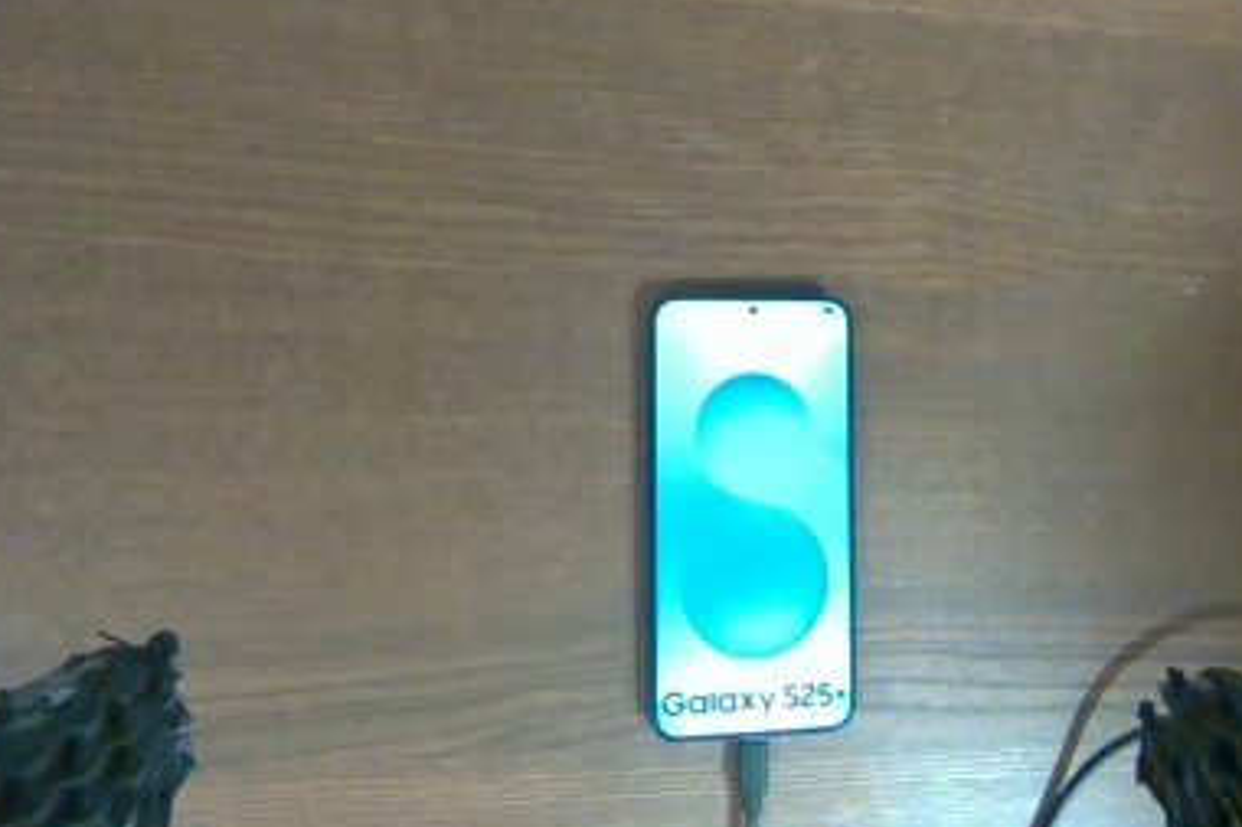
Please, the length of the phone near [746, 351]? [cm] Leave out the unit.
15.7
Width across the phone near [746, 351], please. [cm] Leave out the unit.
7.5
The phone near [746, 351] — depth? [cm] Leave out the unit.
38.8
